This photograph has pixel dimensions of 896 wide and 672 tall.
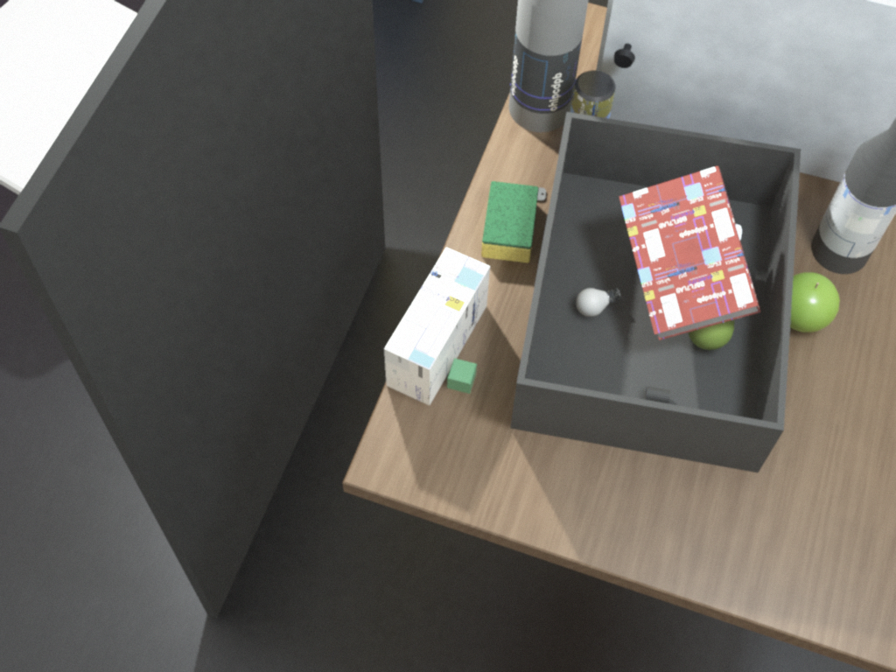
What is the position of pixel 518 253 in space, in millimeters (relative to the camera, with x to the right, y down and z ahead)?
(91, -107, 1573)

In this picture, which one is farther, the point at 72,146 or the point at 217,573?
the point at 217,573

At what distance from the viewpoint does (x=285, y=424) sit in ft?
7.495

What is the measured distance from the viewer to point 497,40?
2.937 metres

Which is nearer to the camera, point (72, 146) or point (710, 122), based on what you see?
point (72, 146)

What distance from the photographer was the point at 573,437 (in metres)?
1.464

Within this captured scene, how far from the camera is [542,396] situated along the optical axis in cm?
138.6

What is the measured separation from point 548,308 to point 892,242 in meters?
0.476

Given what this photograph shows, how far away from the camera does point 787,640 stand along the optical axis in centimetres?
137.3

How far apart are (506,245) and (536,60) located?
24.5 cm

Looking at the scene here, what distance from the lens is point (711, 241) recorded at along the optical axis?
56.82 inches

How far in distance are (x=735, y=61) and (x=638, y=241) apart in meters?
0.272

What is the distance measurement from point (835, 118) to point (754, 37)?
0.167 meters

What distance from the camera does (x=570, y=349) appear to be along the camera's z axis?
1.526 m

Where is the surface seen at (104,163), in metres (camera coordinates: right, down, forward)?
(-0.359, -0.180, 1.269)

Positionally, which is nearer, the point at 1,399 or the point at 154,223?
the point at 154,223

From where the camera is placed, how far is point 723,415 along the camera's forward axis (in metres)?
1.354

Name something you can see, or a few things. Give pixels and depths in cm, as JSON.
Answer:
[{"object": "book", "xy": [689, 254], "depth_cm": 144.9}, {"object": "sponge", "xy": [509, 221], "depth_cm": 157.7}]
